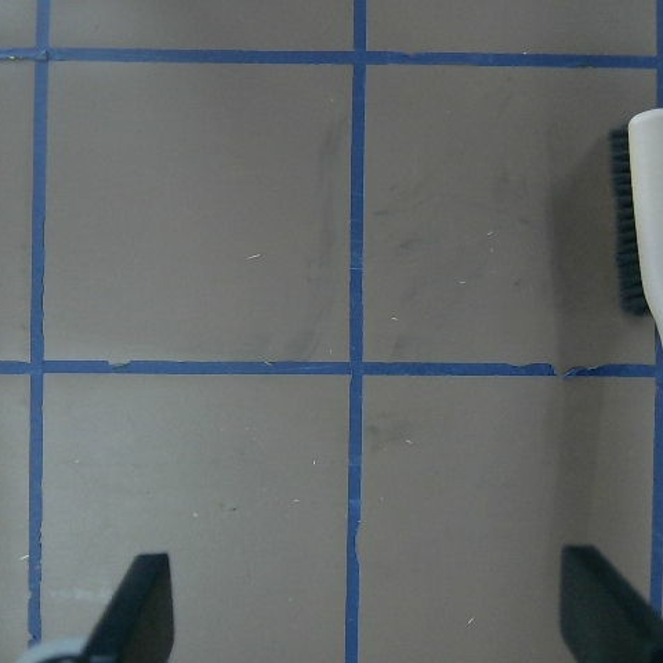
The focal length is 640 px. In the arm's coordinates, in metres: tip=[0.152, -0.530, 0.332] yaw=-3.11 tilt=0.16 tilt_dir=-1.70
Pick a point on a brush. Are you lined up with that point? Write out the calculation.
Brush: at (656, 254)
Spot straight below the gripper: (323, 432)
Error right in the image ≈ 0.231 m
Error up in the image ≈ 0.124 m
Image right, in the arm's axes = (cos(yaw), sin(yaw)) = (cos(-3.11), sin(-3.11)) = (-1.000, -0.032)
Image up, in the arm's axes = (-sin(yaw), cos(yaw)) = (0.032, -1.000)
Move = error right · image right + error up · image up = 0.231 · (-1.000, -0.032) + 0.124 · (0.032, -1.000) = (-0.227, -0.131) m
New position = tip + move = (0.152, -0.530) + (-0.227, -0.131) = (-0.075, -0.661) m
Distance to move = √((-0.227)² + (-0.131)²) = 0.262 m
Lined up (within 0.02 m)? 0.262 ≥ 0.02, so no
